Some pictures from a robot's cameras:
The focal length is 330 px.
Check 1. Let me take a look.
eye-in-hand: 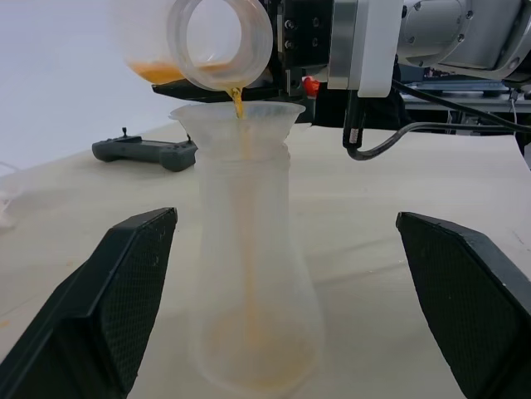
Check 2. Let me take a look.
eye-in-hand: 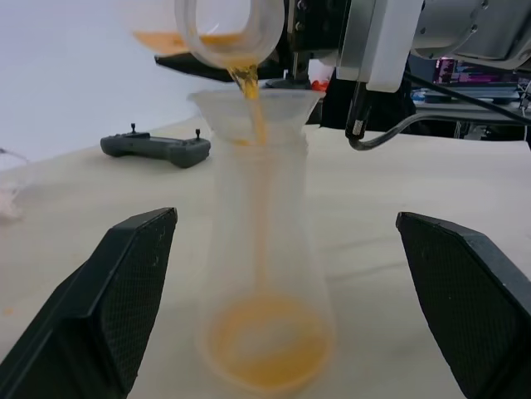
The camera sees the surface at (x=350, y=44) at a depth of 15.2 centimetres.
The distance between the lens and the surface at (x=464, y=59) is 21.4 centimetres.
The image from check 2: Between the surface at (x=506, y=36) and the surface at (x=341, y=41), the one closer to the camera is the surface at (x=341, y=41).
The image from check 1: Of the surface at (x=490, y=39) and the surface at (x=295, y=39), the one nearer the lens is the surface at (x=295, y=39).
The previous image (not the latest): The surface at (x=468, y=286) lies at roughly 6.7 centimetres from the camera.
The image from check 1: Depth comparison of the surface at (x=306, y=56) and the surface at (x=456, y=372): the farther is the surface at (x=306, y=56).
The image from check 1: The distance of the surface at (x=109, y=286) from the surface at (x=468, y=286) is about 7.2 centimetres.
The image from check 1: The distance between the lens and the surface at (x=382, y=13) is 13.0 centimetres.
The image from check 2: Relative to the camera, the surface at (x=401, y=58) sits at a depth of 12.8 centimetres.
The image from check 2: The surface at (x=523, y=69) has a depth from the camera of 21.9 centimetres.
